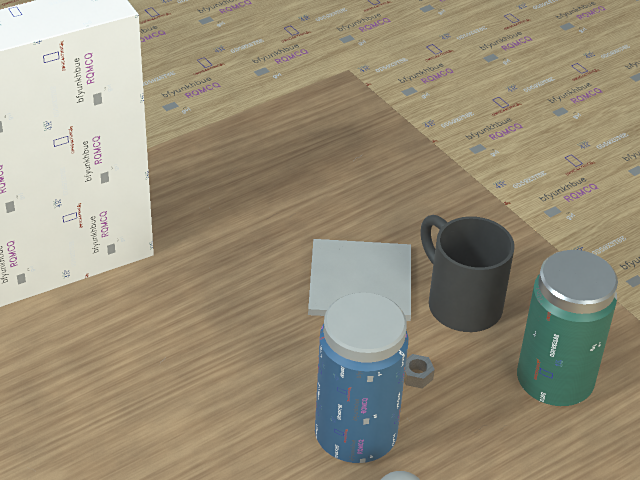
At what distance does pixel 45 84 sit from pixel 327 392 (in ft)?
1.11

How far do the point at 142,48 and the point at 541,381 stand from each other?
61.97 inches

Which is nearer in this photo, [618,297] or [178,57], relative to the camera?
[618,297]

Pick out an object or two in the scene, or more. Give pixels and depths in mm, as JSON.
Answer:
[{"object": "jar", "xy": [360, 377], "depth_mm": 1075}, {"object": "mug", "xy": [463, 285], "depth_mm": 1230}]

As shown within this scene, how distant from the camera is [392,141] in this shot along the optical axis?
57.67 inches

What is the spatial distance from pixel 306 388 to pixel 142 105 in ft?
0.93

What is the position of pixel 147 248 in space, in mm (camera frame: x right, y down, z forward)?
(-163, 8, 1316)

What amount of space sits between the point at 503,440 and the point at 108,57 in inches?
18.13

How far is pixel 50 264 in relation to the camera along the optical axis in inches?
49.87

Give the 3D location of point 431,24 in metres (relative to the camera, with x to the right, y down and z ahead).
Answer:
(0.215, -0.415, 2.687)

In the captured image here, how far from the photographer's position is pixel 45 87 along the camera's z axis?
44.83 inches

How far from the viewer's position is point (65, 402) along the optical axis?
3.909 feet

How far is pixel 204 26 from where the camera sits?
265.4 cm

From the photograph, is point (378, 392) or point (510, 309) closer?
point (378, 392)

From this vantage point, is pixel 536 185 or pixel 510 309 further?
pixel 536 185

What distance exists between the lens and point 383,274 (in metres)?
1.31

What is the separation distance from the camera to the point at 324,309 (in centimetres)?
127.2

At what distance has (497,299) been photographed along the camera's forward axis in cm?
125.2
